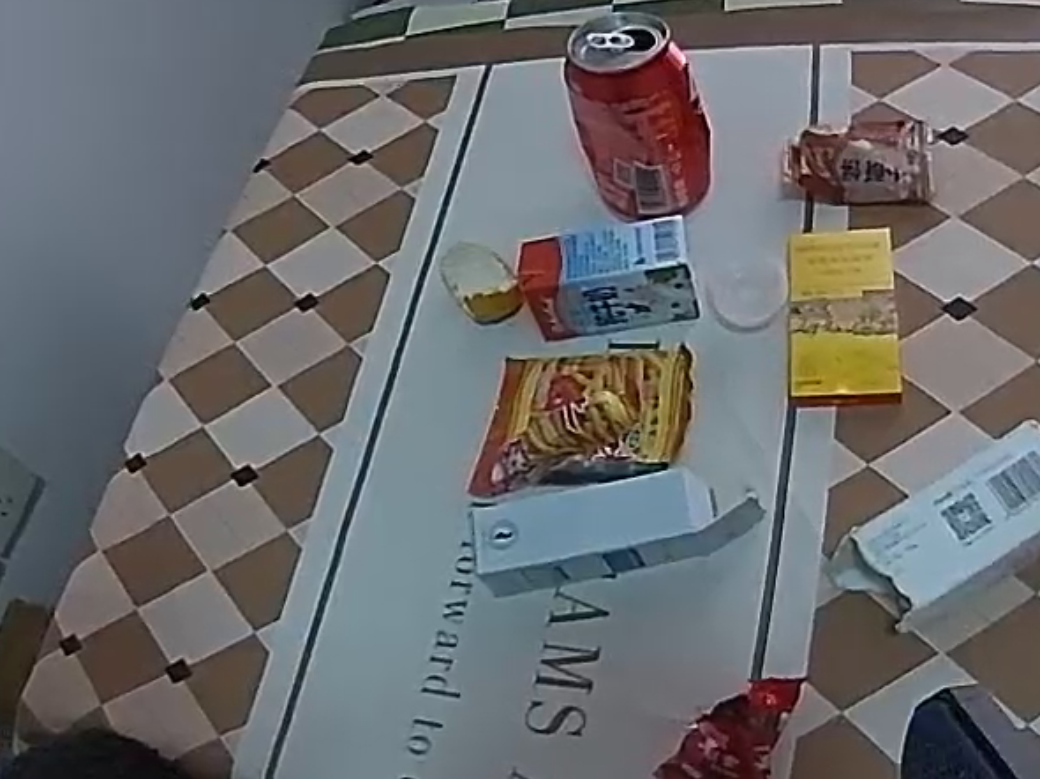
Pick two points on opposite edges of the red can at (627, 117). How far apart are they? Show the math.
Physical size: about 6.9 cm
Edge pixels: (578, 136), (699, 92)
Size in the image = sqrt((699 - 578)^2 + (136 - 92)^2) = 129 px
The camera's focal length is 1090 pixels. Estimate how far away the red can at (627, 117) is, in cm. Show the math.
Depth = focal length * physical size / size in the image = 1090 * 6.9 / 129 = 58.3 cm
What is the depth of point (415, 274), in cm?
65.2
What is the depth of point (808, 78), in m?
0.62
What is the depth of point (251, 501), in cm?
60.5
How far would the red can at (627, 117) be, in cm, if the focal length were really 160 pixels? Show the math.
Depth = focal length * physical size / size in the image = 160 * 6.9 / 129 = 8.6 cm
